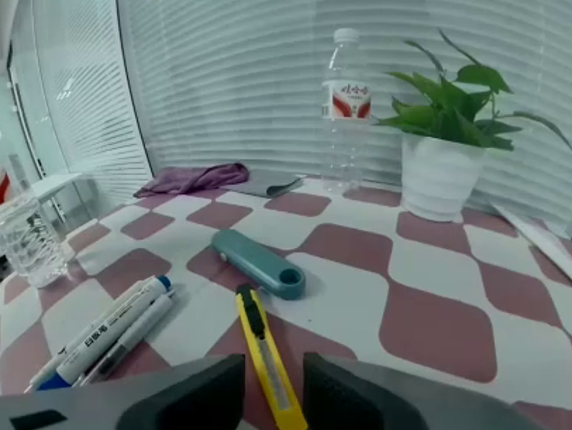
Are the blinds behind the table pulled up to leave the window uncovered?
No, the blinds are down behind the table.
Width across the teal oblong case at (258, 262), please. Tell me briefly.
1.2 in wide.
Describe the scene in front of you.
You are looking across a table with a red and white checked covering, with white blinds behind it. A yellow utility knife is between your gripper's fingers, with a teal oblong object just beyond it and pens to the left. Farther back are a folded purple cloth, a clear plastic bottle and a leafy plant in a white pot.
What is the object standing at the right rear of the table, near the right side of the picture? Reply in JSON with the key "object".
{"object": "potted plant"}
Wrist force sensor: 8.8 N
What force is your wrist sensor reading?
Your wrist force sensor is reading 8.8 N.
